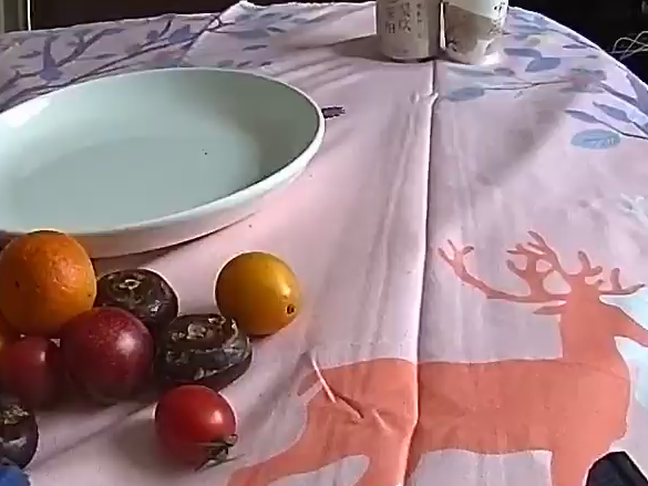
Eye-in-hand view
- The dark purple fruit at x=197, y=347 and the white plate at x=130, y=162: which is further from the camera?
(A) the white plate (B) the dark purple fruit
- (A)
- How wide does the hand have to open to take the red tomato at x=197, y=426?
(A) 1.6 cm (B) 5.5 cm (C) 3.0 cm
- (C)
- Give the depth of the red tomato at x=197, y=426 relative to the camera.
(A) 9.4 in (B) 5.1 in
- (A)
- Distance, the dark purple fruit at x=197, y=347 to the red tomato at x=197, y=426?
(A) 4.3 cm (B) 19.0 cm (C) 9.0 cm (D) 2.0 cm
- (A)
